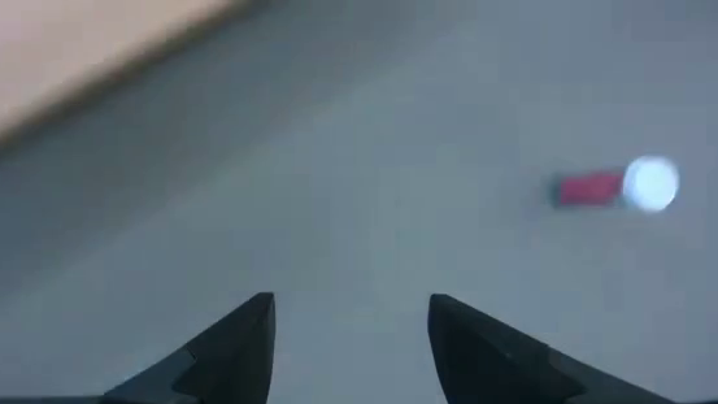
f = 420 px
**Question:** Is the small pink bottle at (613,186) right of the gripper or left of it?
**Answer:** Right.

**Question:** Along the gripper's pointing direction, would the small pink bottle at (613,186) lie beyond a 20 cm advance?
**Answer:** No.

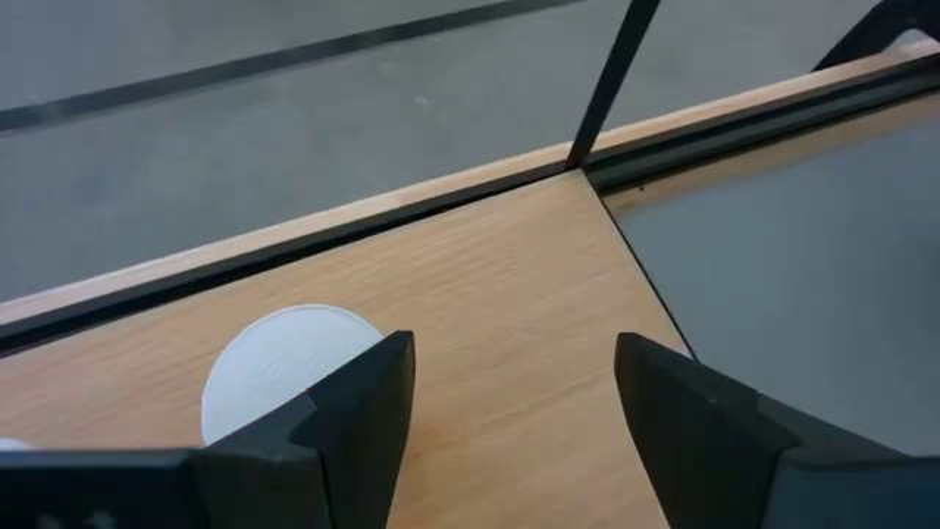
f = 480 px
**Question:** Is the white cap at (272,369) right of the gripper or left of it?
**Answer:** Left.

